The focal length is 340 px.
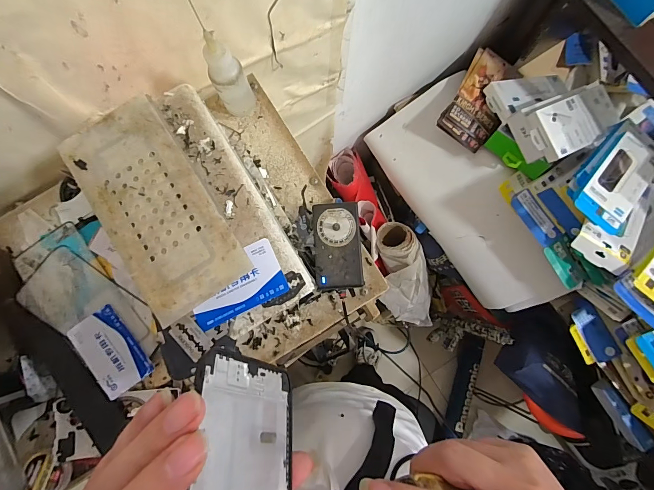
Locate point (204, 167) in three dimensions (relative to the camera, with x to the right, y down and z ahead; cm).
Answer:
(-11.4, -7.2, 31.3)

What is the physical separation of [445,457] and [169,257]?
0.237m

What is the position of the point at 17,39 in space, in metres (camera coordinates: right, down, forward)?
(-0.282, -0.188, 0.305)

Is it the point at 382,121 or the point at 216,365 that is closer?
the point at 216,365

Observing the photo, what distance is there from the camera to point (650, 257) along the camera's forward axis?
0.633m

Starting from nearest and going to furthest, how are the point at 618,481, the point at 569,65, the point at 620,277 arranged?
the point at 620,277 → the point at 569,65 → the point at 618,481

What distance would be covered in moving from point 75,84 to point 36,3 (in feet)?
0.279

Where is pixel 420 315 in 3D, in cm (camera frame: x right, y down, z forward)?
(30.1, 22.7, 107.2)

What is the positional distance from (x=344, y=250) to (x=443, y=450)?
0.189 meters

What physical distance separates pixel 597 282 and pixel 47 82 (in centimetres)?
97.2

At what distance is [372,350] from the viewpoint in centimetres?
130.9

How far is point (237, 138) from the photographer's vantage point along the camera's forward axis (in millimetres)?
396

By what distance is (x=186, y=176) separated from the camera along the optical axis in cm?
25.6

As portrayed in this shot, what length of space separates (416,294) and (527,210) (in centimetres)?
37.9

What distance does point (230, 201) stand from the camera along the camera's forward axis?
308mm

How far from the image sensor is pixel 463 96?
0.768 meters

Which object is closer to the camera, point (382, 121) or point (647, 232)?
point (647, 232)

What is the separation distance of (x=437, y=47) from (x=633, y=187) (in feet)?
1.576

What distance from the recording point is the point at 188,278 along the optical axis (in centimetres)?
24.7

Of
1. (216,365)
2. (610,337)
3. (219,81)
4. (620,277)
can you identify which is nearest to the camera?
(216,365)

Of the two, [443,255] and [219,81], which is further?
[443,255]

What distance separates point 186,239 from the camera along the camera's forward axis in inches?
9.88

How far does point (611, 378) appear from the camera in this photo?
78.0 cm
